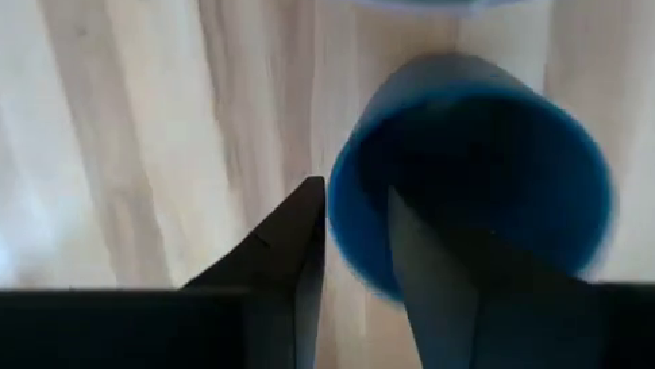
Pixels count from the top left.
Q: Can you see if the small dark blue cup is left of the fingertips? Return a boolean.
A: False
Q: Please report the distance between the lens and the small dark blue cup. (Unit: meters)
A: 0.206 m
